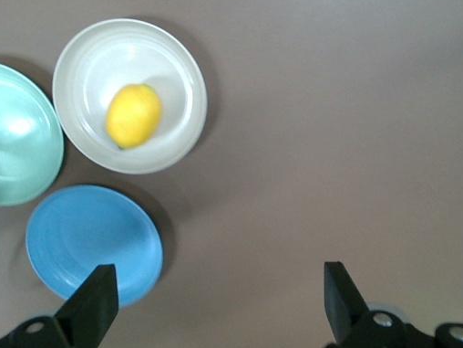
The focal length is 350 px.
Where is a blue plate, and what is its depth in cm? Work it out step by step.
Pixel: (85, 226)
Edge pixels: (27, 235), (161, 252)
Size in the image = √((161 - 27)² + (252 - 235)²) = 135 px
True size ≈ 19.8 cm
Distance = focal length × true size / size in the image = 350 × 19.8 / 135 = 51.3 cm
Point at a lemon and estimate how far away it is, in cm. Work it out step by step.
Pixel: (134, 112)
Edge pixels: (110, 137), (155, 92)
Size in the image = √((155 - 110)² + (137 - 92)²) = 64 px
True size ≈ 7.6 cm
Distance = focal length × true size / size in the image = 350 × 7.6 / 64 = 41.6 cm
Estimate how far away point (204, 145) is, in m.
0.485
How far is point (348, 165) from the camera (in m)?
0.484
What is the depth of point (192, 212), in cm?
51.0
